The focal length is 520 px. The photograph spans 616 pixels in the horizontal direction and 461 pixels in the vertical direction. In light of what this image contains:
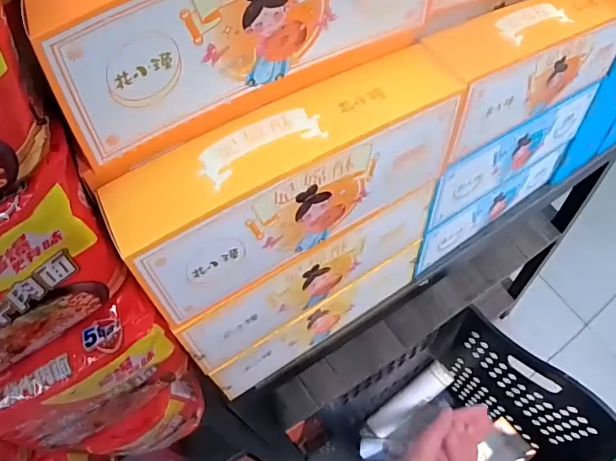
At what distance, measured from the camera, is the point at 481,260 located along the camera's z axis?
950 millimetres

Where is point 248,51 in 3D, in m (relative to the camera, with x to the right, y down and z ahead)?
(-0.041, -0.113, 0.318)

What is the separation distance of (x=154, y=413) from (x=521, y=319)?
4.362 feet

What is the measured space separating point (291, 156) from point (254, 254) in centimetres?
8.3

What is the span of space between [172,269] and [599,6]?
18.35 inches

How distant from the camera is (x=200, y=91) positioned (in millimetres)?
322

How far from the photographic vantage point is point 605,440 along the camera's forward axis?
2.597 feet

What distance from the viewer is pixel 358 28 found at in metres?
0.356

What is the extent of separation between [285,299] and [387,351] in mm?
556

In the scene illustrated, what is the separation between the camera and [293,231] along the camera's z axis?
1.280 ft

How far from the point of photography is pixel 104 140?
1.011 feet

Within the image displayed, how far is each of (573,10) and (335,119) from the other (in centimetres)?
28.4

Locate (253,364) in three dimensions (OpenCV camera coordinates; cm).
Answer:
(-6.2, 14.5, 55.2)

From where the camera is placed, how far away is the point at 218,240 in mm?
348

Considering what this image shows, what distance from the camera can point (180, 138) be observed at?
13.78 inches

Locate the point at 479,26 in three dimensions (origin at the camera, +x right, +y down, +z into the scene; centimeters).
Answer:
(14.3, -17.8, 40.7)

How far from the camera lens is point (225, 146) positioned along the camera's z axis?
345mm

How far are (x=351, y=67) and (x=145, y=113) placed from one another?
160 mm
